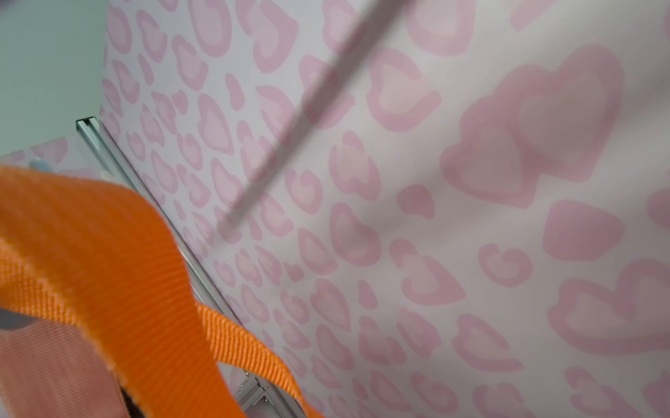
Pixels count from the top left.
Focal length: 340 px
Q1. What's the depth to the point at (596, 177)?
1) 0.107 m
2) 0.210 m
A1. 2

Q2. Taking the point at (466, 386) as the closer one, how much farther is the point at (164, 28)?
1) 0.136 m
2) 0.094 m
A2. 1

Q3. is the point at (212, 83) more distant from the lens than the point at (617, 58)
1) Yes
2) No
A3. 1

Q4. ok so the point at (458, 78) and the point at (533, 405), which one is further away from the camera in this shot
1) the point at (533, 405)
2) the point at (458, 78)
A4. 1

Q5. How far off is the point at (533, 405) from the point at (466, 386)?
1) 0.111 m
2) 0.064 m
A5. 2

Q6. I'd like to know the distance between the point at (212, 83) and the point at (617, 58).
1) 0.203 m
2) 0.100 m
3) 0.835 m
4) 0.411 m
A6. 4

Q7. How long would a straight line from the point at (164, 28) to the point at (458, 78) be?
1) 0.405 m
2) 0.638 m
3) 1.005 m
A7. 1

